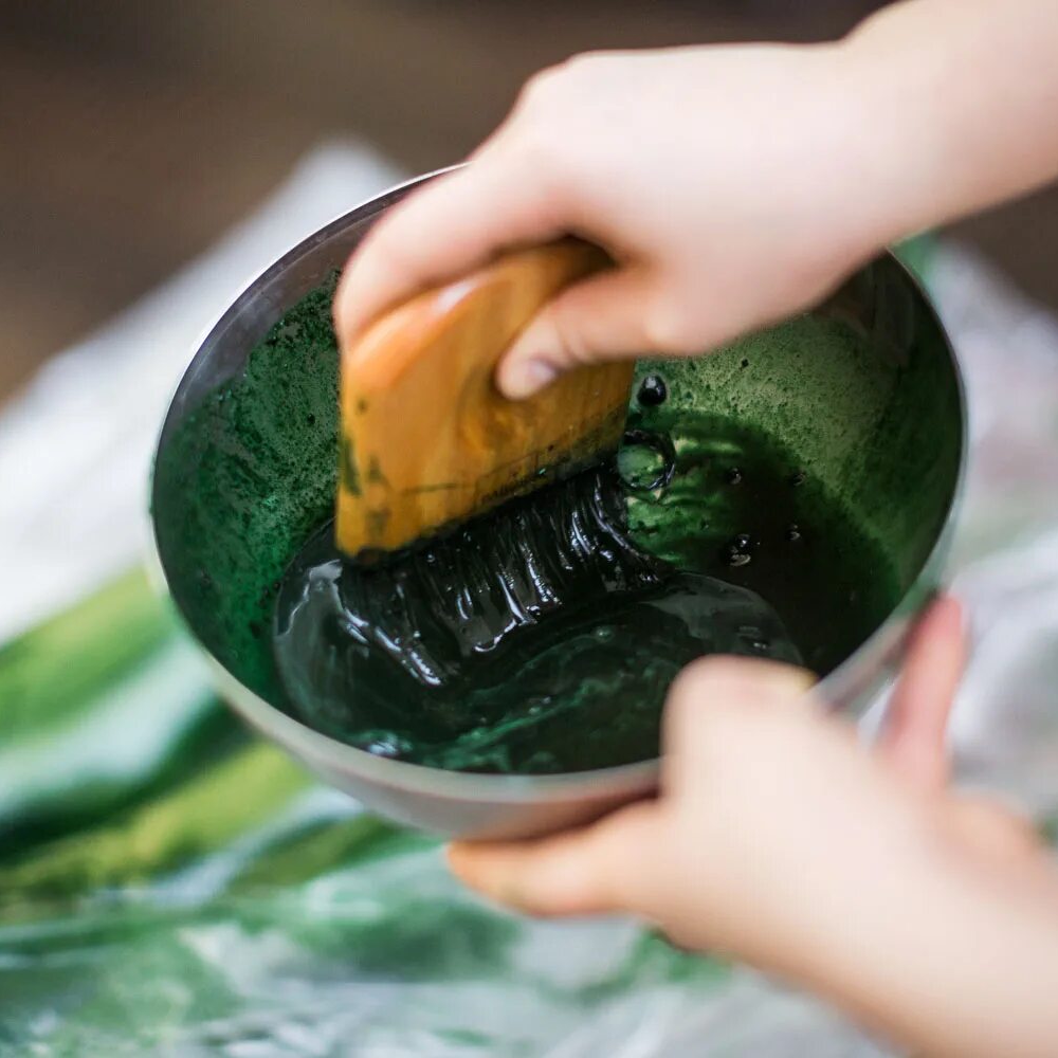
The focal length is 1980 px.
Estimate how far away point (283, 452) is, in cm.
49.7
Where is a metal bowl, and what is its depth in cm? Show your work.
Position in the image: (285, 492)
Endpoints: (158, 549), (964, 448)
Size in pixels = sqrt((964 - 158)^2 + (549 - 448)^2) = 812 px
Physical size ≈ 19.5 cm
Depth = focal length * physical size / size in pixels = 1980 * 19.5 / 812 = 47.5 cm
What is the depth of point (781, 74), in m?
0.433
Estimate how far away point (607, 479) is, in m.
0.514
